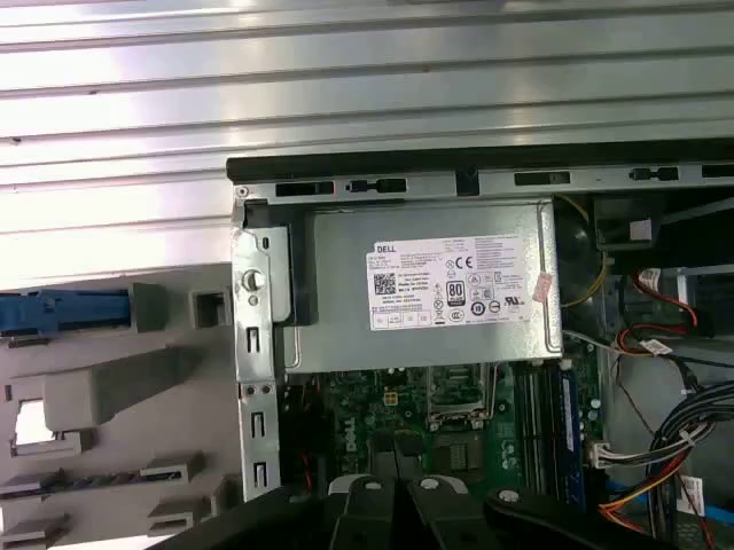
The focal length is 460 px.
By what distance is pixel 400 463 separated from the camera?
0.438 feet

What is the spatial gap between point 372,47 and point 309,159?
0.765ft

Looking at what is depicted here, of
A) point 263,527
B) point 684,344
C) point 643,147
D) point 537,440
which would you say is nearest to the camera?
point 263,527

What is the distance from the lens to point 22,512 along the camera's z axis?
35.6cm

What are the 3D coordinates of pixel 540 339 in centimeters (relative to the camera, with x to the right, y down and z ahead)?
(8.6, 2.9, 22.1)

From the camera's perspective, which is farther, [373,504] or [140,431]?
[140,431]

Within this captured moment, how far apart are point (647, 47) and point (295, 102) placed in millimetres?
311

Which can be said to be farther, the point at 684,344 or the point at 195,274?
the point at 195,274

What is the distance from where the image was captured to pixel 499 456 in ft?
1.172

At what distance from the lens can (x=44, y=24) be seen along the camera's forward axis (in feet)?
1.259

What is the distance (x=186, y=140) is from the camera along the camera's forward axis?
38.2cm

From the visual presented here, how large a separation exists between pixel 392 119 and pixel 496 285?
0.220 metres

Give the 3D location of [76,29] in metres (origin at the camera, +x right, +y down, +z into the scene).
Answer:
(-0.246, -0.215, 0.384)

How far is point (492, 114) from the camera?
15.31 inches

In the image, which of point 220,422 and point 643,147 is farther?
point 220,422

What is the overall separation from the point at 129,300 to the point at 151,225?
77 mm

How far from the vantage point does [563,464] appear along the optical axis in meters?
0.348

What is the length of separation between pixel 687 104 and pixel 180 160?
44.0 centimetres

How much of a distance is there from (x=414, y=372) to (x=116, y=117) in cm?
32.8

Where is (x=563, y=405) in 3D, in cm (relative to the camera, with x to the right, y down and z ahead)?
(15.3, 9.6, 34.8)

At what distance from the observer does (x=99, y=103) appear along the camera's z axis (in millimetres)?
382

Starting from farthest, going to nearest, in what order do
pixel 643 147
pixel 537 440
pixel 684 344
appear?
pixel 537 440 → pixel 684 344 → pixel 643 147

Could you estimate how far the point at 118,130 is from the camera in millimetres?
382
